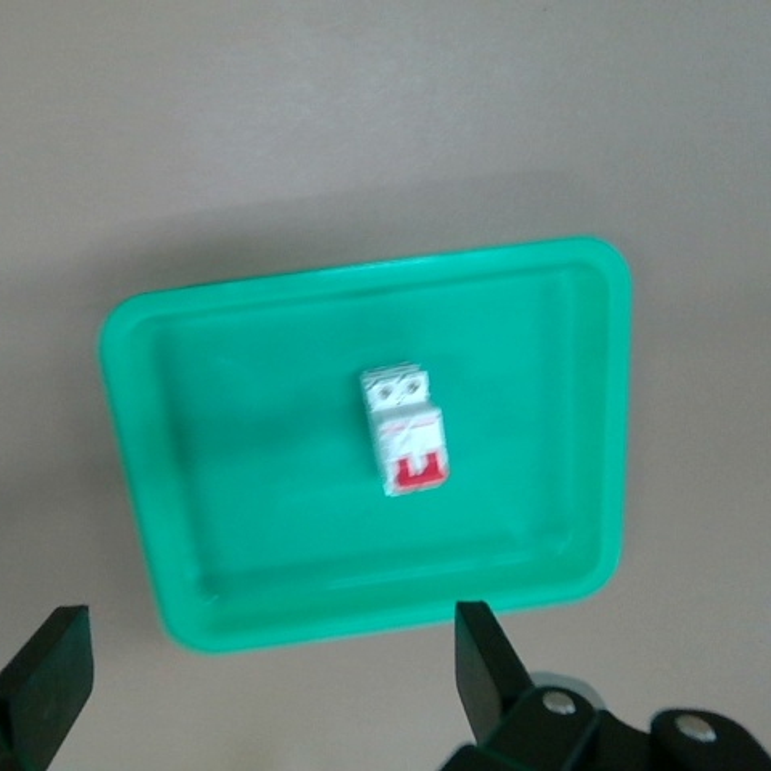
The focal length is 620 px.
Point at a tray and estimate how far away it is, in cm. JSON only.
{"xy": [143, 481], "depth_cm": 40.9}
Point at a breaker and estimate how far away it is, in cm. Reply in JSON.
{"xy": [403, 432], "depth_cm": 36.4}
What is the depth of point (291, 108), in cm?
36.8
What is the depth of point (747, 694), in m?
0.533
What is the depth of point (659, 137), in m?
0.387
